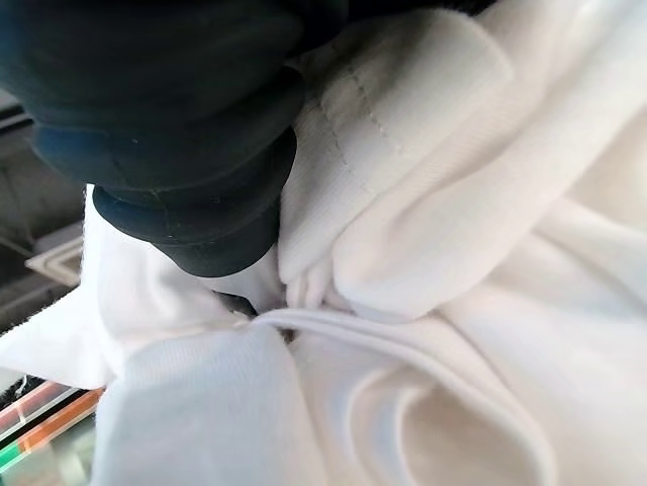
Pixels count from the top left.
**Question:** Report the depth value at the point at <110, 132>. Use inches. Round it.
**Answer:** 2 in

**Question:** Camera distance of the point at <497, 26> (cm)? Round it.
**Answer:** 7 cm

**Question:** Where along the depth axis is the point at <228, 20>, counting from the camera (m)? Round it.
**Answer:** 0.05 m

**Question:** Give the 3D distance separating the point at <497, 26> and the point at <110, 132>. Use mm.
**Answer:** 86 mm

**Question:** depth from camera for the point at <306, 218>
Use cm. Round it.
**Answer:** 7 cm

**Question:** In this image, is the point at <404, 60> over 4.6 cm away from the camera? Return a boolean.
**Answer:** True

